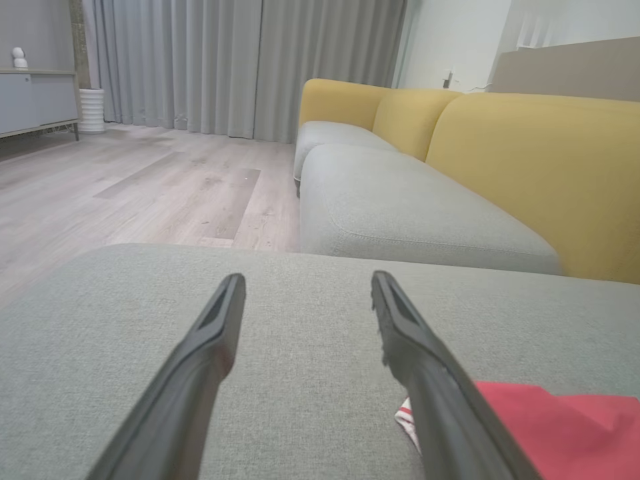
the surface at (32, 139) z distance from camera (cm):
244.9
the surface at (367, 447) camera distance (cm):
21.5
farther from camera (the surface at (65, 186) vs the surface at (371, 175)):
surface at (65, 186)
